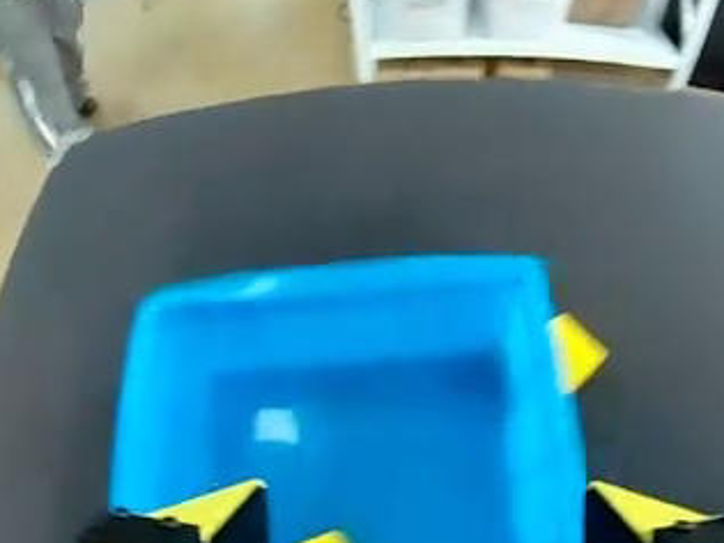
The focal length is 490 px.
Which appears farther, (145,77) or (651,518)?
(145,77)

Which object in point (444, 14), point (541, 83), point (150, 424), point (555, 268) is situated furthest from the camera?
point (444, 14)

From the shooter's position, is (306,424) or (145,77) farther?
(145,77)

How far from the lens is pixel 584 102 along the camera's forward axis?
13.08 inches

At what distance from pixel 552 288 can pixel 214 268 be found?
199mm

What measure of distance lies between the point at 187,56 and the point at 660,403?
204.0cm

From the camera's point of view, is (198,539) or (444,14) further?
(444,14)

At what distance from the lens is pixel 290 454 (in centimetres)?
22.0

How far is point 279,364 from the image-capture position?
0.239m

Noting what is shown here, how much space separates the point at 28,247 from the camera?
12.79 inches

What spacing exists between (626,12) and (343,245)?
1.596 metres

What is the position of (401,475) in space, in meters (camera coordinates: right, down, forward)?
(0.016, 0.093, 0.208)

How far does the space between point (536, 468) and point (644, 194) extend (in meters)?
0.208

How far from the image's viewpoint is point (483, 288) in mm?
189

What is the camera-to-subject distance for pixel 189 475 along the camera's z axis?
0.671 feet

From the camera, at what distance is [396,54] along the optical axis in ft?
4.590

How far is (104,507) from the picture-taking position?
0.215 metres

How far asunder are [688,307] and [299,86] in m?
1.530

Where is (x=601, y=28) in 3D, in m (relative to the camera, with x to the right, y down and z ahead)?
(0.784, -0.858, 1.367)

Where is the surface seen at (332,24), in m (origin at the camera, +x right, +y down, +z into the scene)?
(-0.144, -0.991, 1.765)

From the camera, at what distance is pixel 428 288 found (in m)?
0.191

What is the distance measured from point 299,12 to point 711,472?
2.111 meters

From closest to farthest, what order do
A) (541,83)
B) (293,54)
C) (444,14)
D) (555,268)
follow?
1. (555,268)
2. (541,83)
3. (444,14)
4. (293,54)
